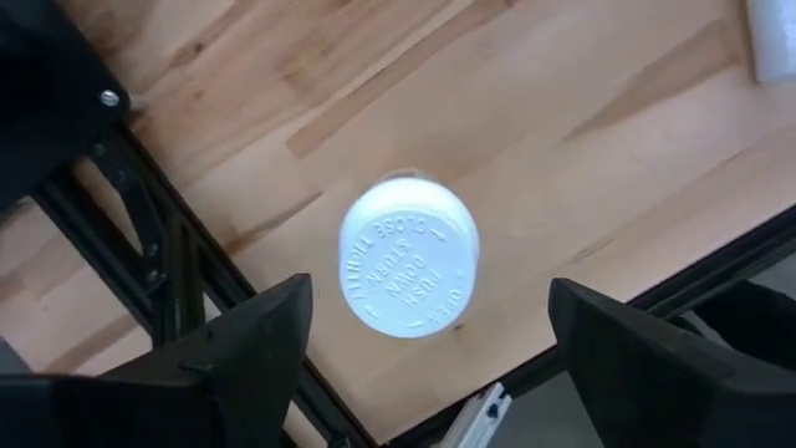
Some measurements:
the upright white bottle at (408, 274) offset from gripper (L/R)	Left by 0.7 cm.
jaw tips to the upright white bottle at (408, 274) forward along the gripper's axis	3.8 cm.
